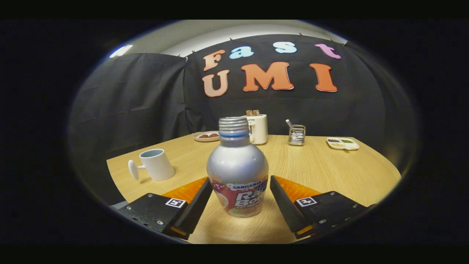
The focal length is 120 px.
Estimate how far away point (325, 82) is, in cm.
55.7
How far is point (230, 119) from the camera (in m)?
0.108
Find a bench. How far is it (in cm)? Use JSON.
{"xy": [329, 172], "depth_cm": 22.5}
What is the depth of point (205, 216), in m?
0.144
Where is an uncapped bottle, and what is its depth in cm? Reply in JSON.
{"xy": [237, 172], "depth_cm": 10.2}
